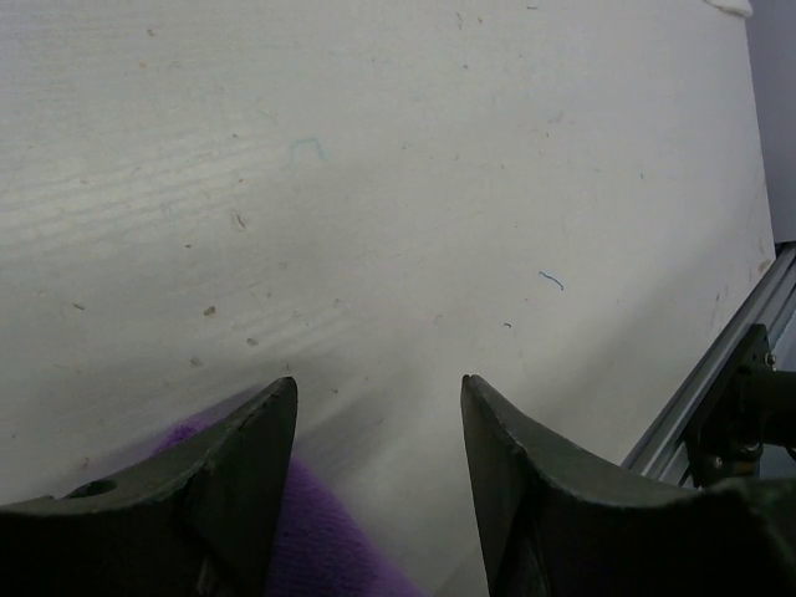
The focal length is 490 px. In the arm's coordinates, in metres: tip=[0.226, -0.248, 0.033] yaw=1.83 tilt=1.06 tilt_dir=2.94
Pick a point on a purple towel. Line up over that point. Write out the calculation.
Purple towel: pixel (321, 556)
Going straight down, the gripper lands at: (331, 375)
Gap right in the picture ≈ -0.012 m
Gap up in the picture ≈ -0.054 m
Picture right, in the arm's axes = (cos(yaw), sin(yaw)) = (cos(1.83), sin(1.83)) = (-0.256, 0.967)
Picture up, in the arm's axes = (-sin(yaw), cos(yaw)) = (-0.967, -0.256)
Move = gap right · picture right + gap up · picture up = -0.012 · (-0.256, 0.967) + (-0.054) · (-0.967, -0.256) = (0.055, 0.002) m
Target = tip + move = (0.226, -0.248) + (0.055, 0.002) = (0.281, -0.246) m
Length of the move = √(0.055² + 0.002²) = 0.055 m
Already lined up (within 0.02 m)? 0.055 ≥ 0.02, so no
